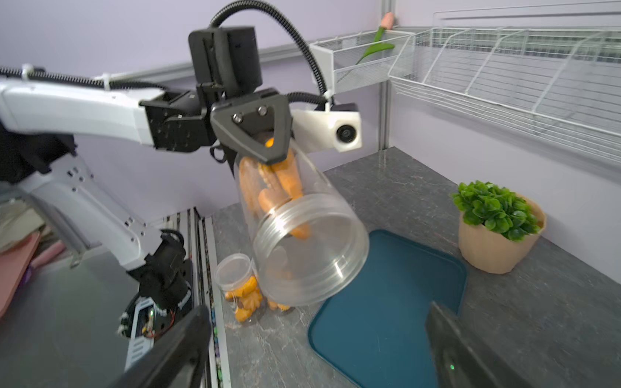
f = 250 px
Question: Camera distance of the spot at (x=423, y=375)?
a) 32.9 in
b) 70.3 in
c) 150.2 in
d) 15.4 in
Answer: d

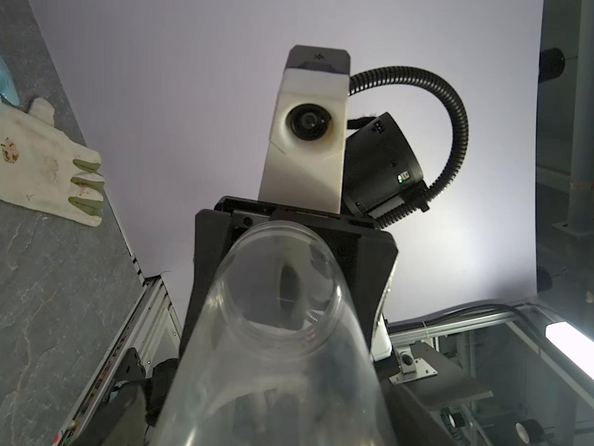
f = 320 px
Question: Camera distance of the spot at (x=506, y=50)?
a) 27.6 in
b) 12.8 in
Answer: a

